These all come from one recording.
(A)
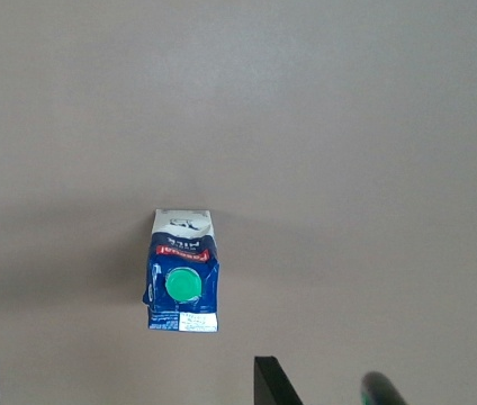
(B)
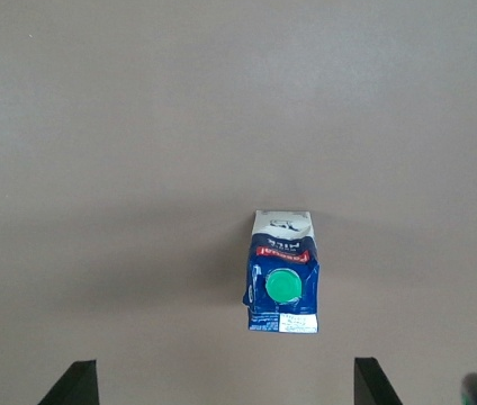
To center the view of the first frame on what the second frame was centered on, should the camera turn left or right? left
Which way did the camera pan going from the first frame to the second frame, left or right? left
